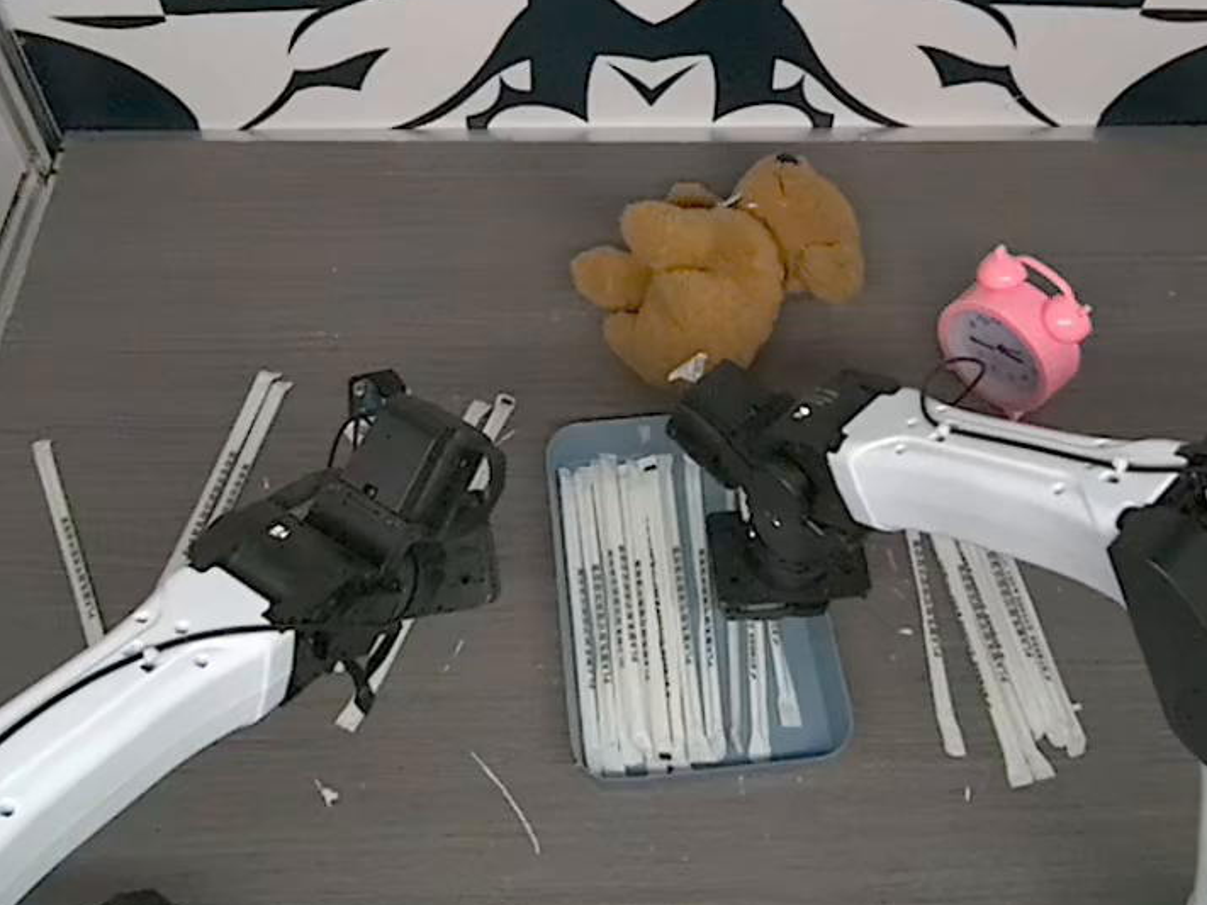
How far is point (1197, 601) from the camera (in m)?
0.50
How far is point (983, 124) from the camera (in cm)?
127.3
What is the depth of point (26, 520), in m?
0.97
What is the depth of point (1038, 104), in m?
1.26
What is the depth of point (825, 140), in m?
1.28
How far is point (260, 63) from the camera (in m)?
1.21
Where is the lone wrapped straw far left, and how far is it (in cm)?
(48, 467), 99.9 cm
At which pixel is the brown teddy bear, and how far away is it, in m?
(695, 287), 0.973 m
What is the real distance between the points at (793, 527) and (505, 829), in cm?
31.0
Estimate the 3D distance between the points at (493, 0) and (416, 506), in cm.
62.4
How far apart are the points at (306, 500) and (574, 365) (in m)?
0.43
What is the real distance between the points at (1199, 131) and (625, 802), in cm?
86.6
